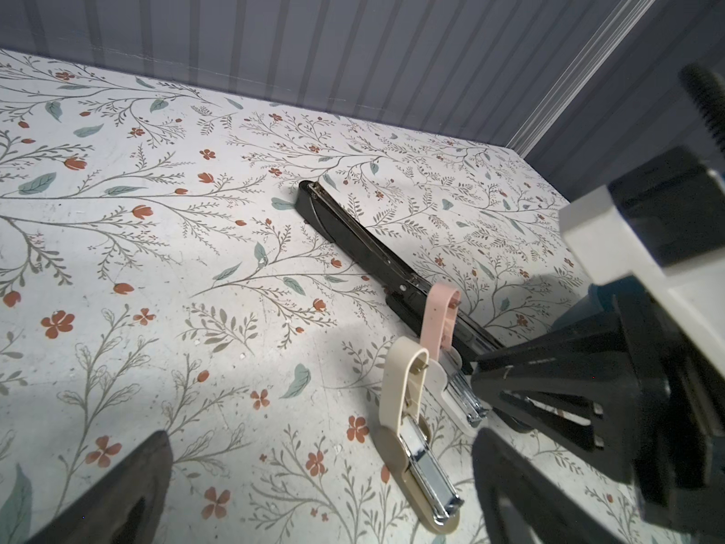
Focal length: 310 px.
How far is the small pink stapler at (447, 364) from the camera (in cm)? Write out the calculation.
Real size ≈ 10.5 cm
Edges: (430, 288), (463, 430)
Apparent size = √((463 - 430)² + (430 - 288)²) = 146 px
Depth = focal length × real size / apparent size = 310 × 10.5 / 146 = 22.3 cm
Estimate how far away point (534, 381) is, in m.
0.168
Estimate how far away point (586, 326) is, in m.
0.172
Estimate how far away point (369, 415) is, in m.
0.215
